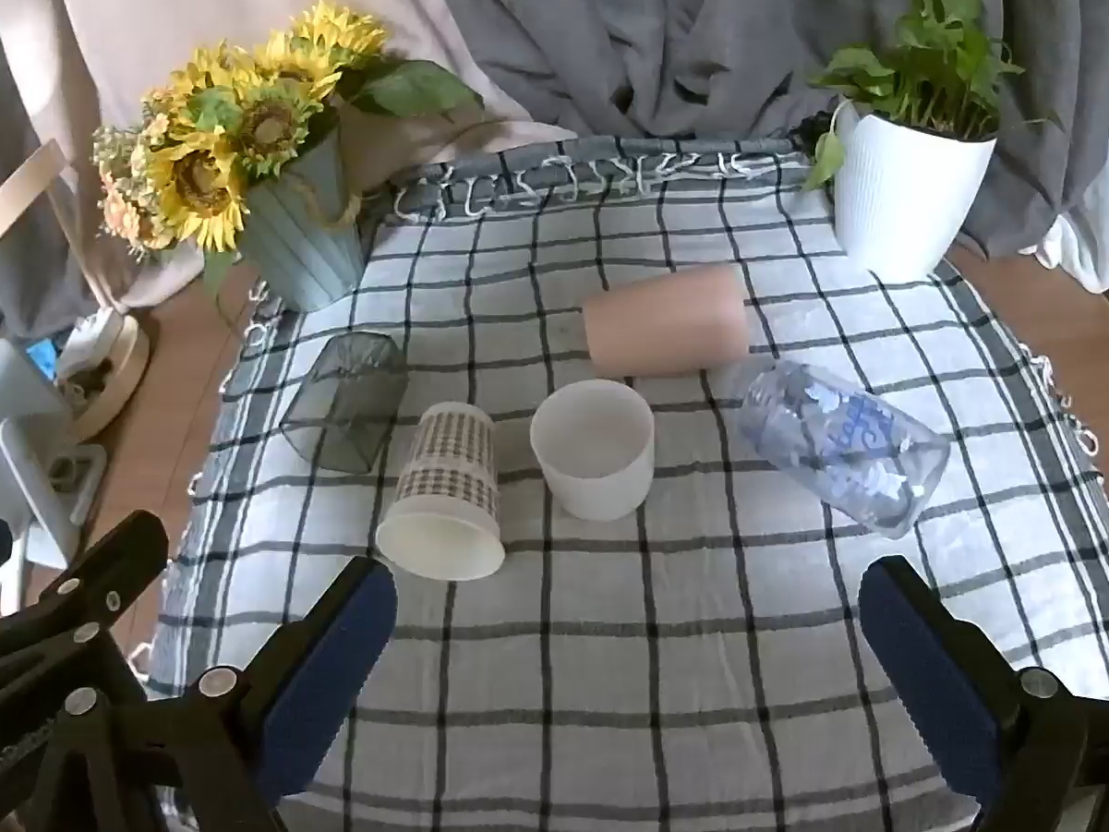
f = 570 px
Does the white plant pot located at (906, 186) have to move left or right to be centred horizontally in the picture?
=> Left.
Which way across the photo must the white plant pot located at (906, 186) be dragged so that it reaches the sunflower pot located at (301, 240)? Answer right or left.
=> Left.
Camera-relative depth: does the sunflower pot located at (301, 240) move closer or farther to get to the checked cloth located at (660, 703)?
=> Closer.
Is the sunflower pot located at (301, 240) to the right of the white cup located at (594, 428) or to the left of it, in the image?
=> Left.
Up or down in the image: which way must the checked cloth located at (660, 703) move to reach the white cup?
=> Up.
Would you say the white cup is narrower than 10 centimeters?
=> Yes.
